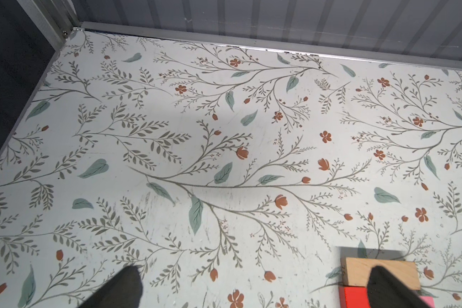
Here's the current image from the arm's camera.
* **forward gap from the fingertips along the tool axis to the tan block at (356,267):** 10.1 centimeters
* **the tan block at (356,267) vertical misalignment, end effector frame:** down: 13.0 centimeters
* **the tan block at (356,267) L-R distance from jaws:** right: 10.6 centimeters
